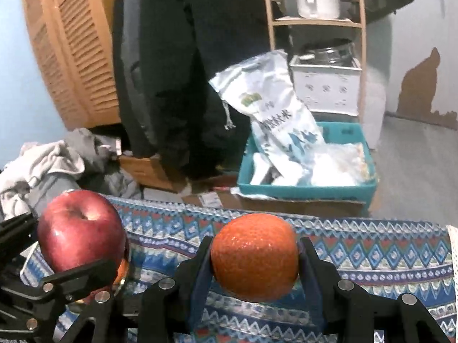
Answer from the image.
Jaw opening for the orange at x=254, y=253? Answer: To grasp the orange at x=254, y=253, the gripper must open about 41 millimeters.
